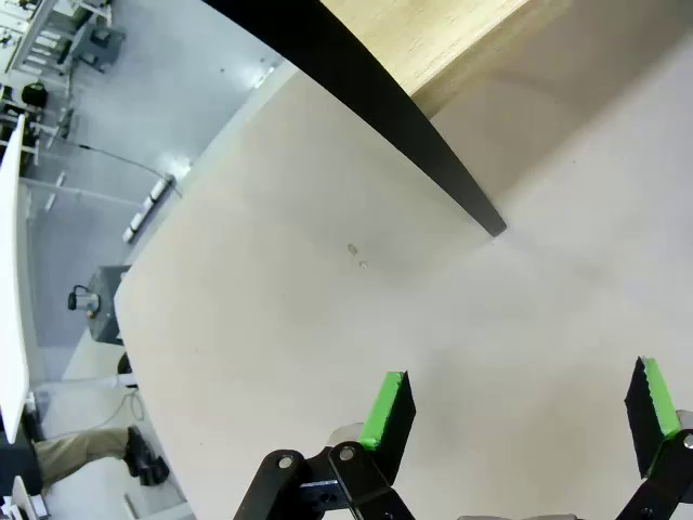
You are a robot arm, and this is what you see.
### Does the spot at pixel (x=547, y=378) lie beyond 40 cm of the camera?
no

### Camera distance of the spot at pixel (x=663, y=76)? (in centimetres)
20.9 cm

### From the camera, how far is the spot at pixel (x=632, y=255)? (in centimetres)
21.9 cm

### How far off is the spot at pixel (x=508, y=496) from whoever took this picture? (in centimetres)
22.8 cm

